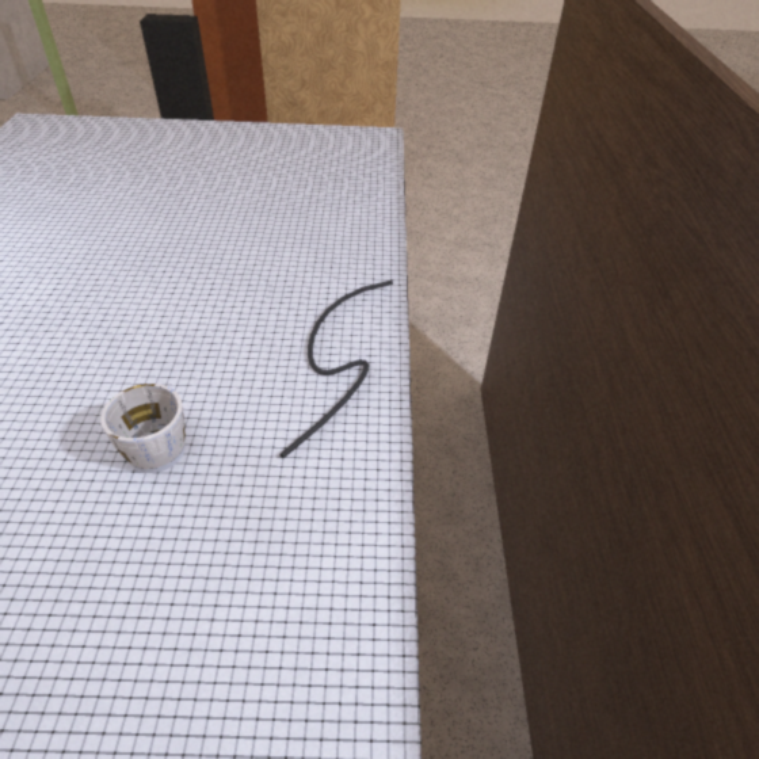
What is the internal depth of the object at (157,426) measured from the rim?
5.5 cm

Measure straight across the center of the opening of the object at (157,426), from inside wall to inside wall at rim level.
6.4 cm

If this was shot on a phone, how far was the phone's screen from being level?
45°

